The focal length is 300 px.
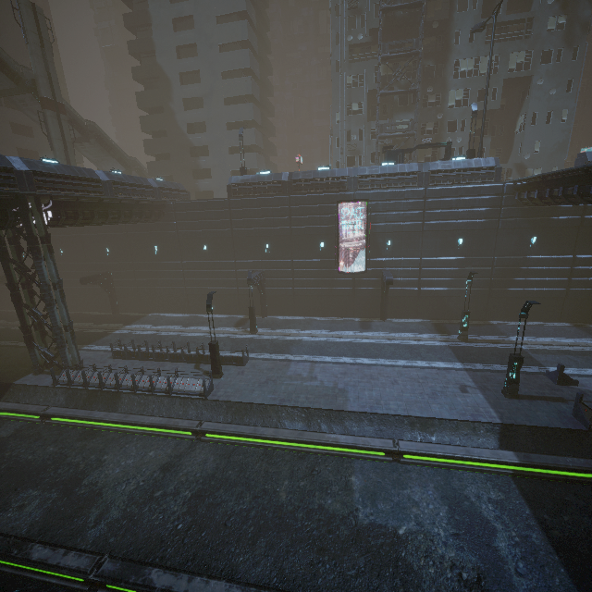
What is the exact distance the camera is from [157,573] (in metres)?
9.21

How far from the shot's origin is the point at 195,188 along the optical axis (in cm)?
4359

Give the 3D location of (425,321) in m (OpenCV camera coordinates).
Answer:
(12.25, 2.40, 27.89)

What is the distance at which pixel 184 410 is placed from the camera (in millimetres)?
17453

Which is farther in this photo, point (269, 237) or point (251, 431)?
point (269, 237)

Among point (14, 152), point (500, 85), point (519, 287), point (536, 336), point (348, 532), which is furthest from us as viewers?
point (14, 152)

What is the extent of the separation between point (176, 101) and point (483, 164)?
39.2 meters

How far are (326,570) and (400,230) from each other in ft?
78.6

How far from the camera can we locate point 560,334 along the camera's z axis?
78.4 ft

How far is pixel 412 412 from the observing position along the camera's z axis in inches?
611

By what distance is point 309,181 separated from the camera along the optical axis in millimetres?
27391

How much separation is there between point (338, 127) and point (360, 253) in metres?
23.0

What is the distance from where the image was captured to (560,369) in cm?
1700

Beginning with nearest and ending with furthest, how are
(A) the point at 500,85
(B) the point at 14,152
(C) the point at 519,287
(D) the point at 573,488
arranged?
(D) the point at 573,488 → (C) the point at 519,287 → (A) the point at 500,85 → (B) the point at 14,152

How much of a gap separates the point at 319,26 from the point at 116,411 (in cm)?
7767

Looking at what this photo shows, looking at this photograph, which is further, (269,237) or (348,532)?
(269,237)

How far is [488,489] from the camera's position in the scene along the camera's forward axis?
1227 centimetres

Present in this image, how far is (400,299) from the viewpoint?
93.3ft

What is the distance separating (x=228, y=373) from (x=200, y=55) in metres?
41.7

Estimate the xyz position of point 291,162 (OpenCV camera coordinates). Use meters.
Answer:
(-1.00, -32.00, 70.88)

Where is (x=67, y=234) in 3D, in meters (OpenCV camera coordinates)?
(-25.84, -6.94, 33.41)

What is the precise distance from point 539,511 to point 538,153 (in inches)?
1551

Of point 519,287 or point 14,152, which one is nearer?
point 519,287
